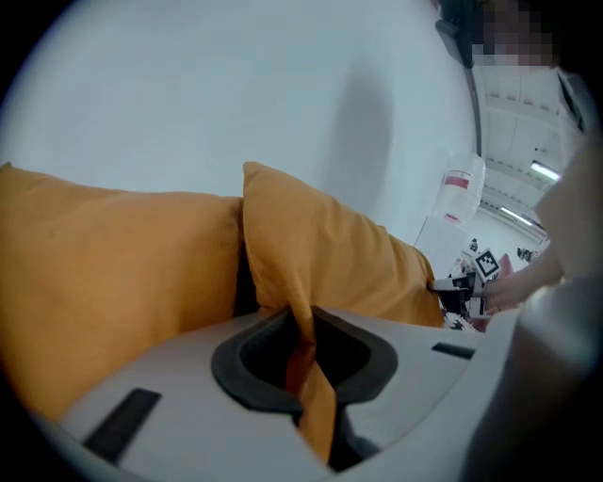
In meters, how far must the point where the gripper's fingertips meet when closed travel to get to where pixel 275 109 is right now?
0.304

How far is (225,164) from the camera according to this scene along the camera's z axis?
0.213 m

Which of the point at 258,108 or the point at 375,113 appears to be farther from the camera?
the point at 375,113

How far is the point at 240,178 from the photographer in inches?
9.22

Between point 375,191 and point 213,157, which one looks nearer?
point 213,157

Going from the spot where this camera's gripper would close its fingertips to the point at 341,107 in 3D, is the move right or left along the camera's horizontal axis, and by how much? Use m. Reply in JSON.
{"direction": "right", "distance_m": 0.084}

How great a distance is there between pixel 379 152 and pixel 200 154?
44.2cm

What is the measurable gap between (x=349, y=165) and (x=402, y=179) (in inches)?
11.96

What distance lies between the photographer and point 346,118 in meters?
0.265

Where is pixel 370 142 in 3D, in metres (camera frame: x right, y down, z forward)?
(0.191, -0.257, 0.323)

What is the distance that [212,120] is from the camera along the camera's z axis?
17.1cm

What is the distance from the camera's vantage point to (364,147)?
0.320m

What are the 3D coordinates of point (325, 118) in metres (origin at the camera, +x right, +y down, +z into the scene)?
(0.053, -0.252, 0.248)

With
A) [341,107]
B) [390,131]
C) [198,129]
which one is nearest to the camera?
[198,129]

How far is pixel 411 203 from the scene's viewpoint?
560mm

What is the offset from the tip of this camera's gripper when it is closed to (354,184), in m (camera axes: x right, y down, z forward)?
(0.137, -0.195, 0.246)

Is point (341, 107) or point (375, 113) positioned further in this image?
point (375, 113)

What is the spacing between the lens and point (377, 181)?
0.393 m

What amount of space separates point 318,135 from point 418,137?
50.3cm

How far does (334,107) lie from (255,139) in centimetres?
19.0

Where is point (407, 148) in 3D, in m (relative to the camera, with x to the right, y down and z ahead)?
(0.393, -0.326, 0.399)

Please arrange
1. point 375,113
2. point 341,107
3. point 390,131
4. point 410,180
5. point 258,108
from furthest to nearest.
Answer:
point 410,180 → point 390,131 → point 375,113 → point 341,107 → point 258,108

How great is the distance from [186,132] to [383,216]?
0.602 meters

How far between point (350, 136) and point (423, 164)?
1.620 ft

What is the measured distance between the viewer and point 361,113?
273 millimetres

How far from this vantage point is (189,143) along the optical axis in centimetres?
17.1
